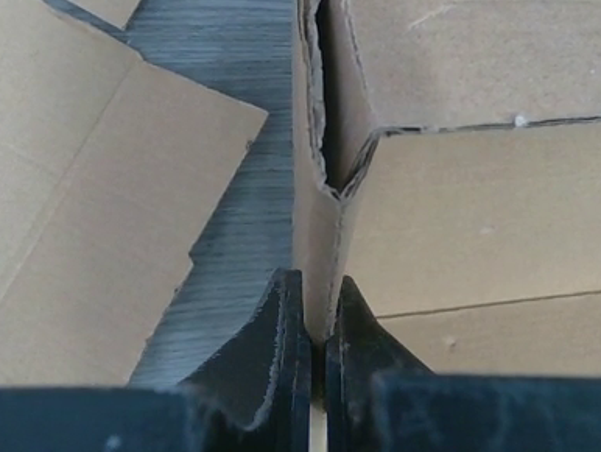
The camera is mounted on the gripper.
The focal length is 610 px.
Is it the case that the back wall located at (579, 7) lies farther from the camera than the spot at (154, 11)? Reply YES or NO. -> NO
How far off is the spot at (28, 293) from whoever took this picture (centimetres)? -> 23.1 centimetres
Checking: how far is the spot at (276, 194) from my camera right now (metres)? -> 0.248 metres
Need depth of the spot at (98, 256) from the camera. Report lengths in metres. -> 0.236 metres
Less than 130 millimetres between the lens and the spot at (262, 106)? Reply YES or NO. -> NO
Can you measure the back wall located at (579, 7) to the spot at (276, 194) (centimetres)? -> 15.7 centimetres
